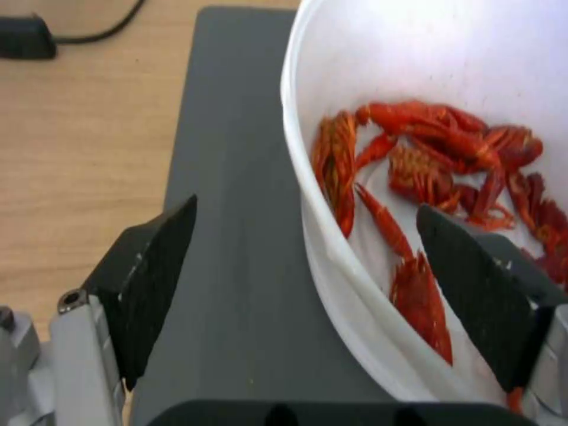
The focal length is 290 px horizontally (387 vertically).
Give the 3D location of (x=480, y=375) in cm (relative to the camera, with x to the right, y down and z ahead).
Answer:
(11.3, 7.0, 16.2)

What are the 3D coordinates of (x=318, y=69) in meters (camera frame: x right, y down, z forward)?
(0.023, -0.070, 0.188)

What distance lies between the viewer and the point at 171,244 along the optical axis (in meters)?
0.111

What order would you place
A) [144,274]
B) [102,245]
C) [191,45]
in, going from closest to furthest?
[144,274]
[102,245]
[191,45]

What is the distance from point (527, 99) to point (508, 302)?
0.628 ft

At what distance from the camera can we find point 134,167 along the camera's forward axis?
0.231m

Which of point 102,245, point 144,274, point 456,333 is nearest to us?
point 144,274

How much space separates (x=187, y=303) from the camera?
18.6 cm

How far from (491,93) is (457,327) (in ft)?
0.465

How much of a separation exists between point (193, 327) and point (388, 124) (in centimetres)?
17.8

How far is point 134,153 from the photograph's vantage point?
237 mm

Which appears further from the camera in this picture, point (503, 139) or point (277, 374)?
point (503, 139)

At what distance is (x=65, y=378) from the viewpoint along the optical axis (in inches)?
2.47

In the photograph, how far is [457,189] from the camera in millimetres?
199

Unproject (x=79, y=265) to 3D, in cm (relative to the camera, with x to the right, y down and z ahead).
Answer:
(-13.8, 2.7, 19.3)

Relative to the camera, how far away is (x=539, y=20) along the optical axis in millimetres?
195

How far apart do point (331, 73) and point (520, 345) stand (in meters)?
0.162

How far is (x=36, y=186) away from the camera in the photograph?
0.218 m

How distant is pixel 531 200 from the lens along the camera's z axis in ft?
0.674

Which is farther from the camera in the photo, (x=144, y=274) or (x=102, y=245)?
(x=102, y=245)

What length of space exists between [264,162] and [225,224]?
0.054m

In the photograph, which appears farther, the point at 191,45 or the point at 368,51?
the point at 191,45

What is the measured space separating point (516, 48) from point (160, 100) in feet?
0.948
